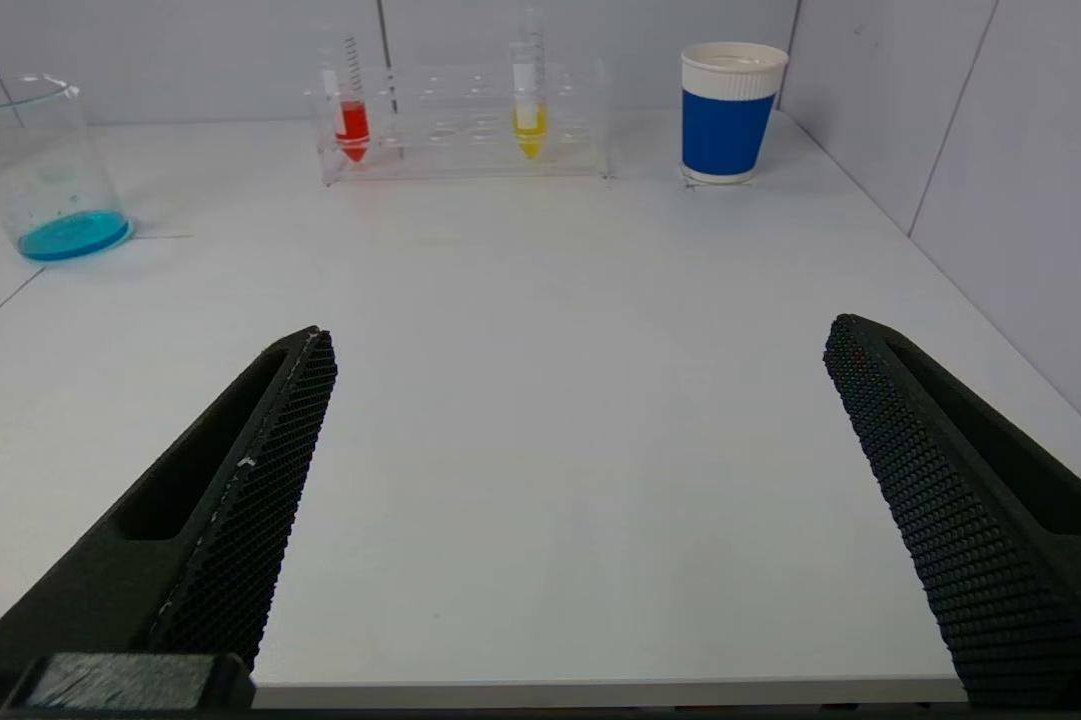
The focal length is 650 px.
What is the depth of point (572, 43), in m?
0.638
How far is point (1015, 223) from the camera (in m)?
0.340
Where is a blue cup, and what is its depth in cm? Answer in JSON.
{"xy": [732, 71], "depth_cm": 45.6}
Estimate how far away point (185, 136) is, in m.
0.648
